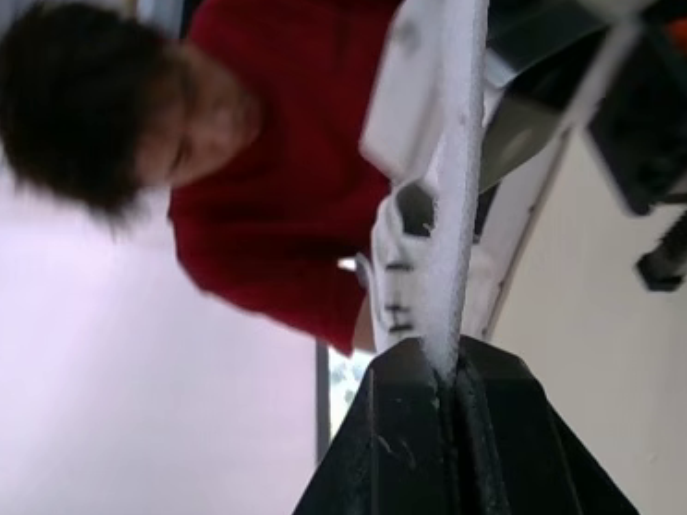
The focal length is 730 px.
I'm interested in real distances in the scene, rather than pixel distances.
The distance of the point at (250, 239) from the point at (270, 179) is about 3 in.
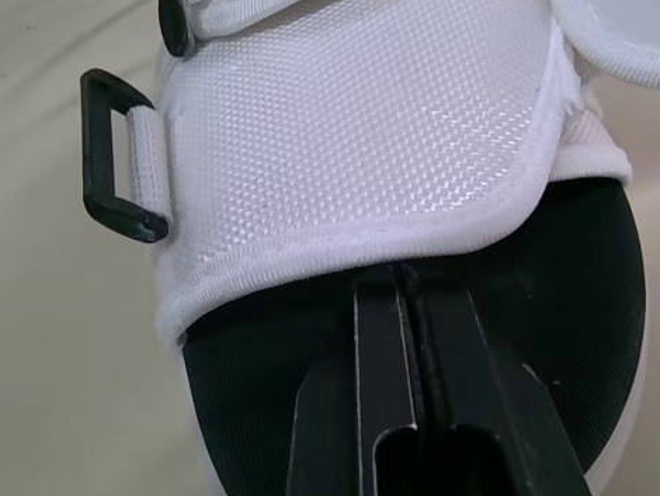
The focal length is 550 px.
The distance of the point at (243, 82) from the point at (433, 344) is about 3 in.
